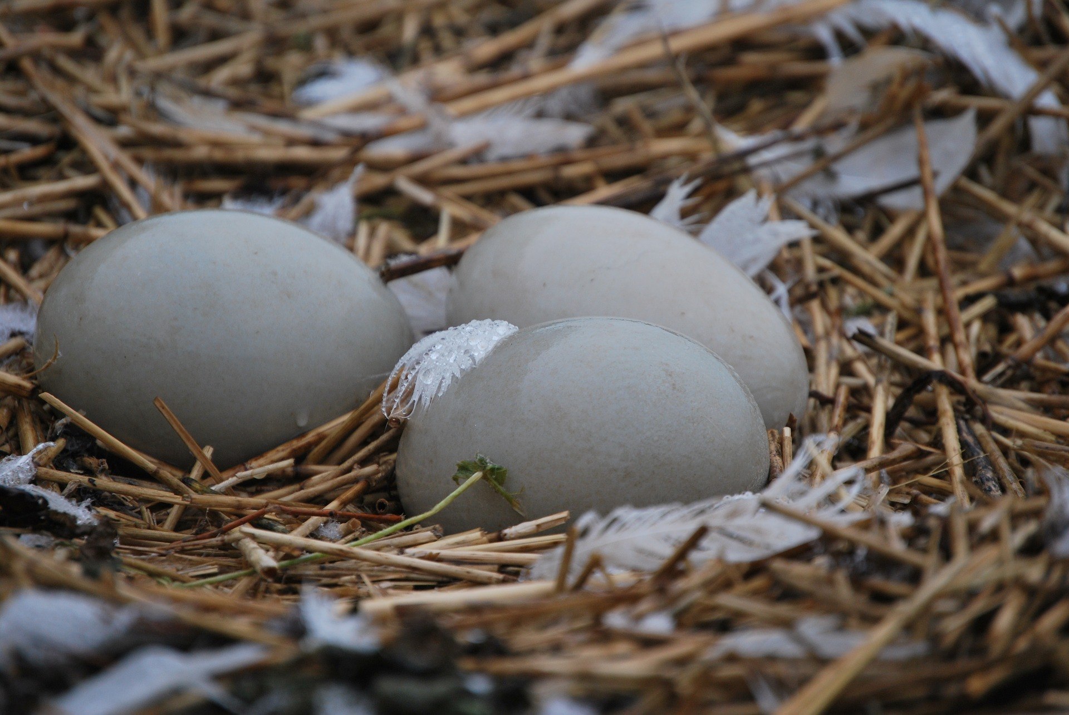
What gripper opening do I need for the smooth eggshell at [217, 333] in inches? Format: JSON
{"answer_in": 3.0}
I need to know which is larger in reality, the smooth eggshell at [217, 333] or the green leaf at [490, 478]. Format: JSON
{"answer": "smooth eggshell"}
